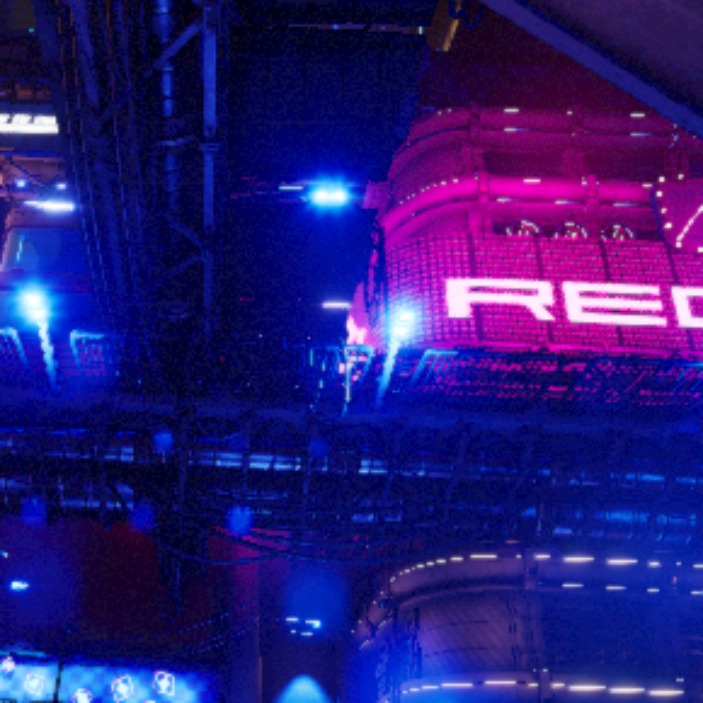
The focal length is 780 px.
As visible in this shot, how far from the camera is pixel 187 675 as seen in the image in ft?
105

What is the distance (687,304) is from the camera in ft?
121

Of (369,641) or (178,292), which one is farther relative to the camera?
(369,641)

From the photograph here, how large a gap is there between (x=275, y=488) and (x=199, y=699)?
58.2 ft

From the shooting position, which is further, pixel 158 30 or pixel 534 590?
pixel 534 590

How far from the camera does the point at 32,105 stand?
48344 mm

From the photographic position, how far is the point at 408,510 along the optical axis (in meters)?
19.6

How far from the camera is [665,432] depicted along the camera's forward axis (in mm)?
19511

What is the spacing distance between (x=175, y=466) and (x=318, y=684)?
84.1ft

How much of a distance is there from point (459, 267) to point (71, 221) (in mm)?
24005

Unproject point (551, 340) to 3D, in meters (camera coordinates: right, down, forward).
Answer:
(7.86, -0.13, 34.73)

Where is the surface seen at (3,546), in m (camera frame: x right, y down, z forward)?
(-16.80, 9.38, 34.32)

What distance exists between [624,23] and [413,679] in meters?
27.0

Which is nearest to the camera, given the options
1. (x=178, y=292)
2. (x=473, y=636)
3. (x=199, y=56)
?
(x=199, y=56)

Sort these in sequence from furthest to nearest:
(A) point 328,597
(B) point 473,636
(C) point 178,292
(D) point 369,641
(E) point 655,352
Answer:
(A) point 328,597, (D) point 369,641, (E) point 655,352, (B) point 473,636, (C) point 178,292

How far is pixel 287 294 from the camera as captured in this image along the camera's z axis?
1012 inches

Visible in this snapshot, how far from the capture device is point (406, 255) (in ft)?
122

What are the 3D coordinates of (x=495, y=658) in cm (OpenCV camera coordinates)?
(519, 1138, 2871)

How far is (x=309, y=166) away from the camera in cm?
2144

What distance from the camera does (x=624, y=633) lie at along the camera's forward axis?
30.1 metres

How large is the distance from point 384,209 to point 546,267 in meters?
12.5

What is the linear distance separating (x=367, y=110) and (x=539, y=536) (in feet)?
36.8

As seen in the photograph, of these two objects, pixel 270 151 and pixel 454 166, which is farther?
pixel 454 166
